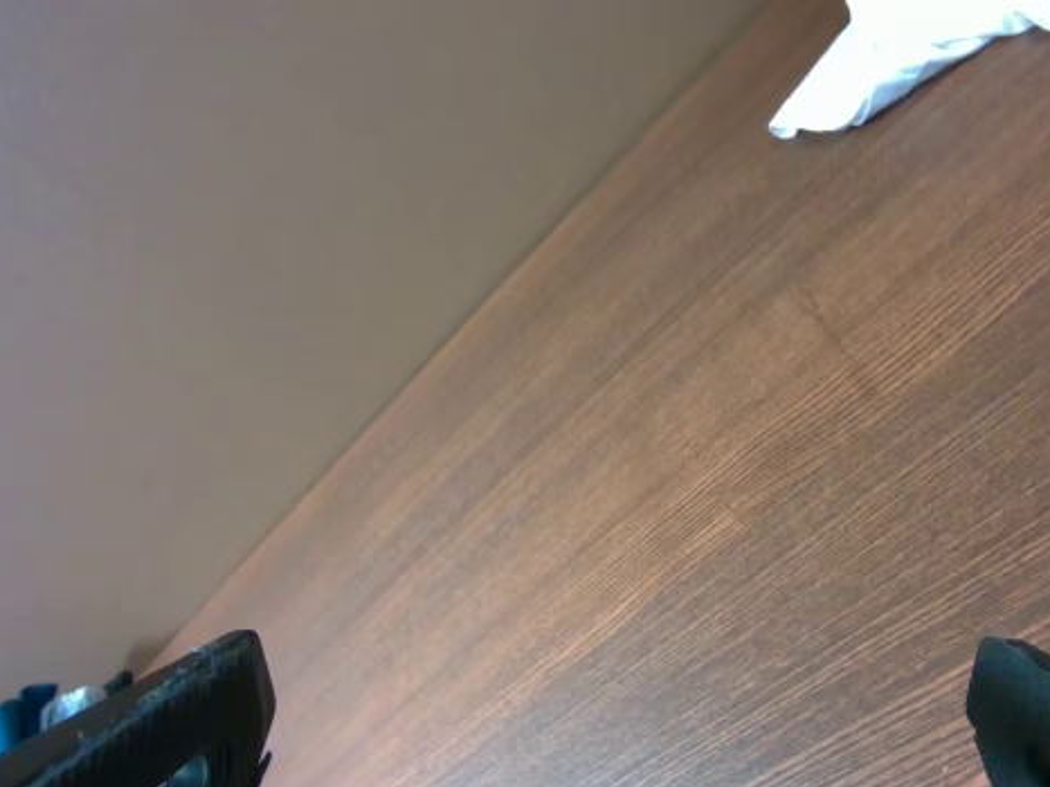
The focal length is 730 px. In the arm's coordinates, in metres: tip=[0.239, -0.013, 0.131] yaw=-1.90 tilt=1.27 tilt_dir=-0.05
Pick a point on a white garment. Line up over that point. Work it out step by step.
White garment: at (904, 37)
Where the gripper would land: below the picture
Offset right in the picture ≈ 0.065 m
Offset up in the picture ≈ 0.353 m
Picture right, in the arm's axes = (cos(yaw), sin(yaw)) = (cos(-1.90), sin(-1.90)) = (-0.323, -0.946)
Picture up, in the arm's axes = (-sin(yaw), cos(yaw)) = (0.946, -0.323)
Move = offset right × picture right + offset up × picture up = 0.065 × (-0.323, -0.946) + 0.353 × (0.946, -0.323) = (0.313, -0.176) m
New position = tip + move = (0.239, -0.013) + (0.313, -0.176) = (0.552, -0.189) m
Length of the move = √(0.313² + (-0.176)²) = 0.359 m
Lined up before the move (within 0.02 m)? 0.359 ≥ 0.02, so no
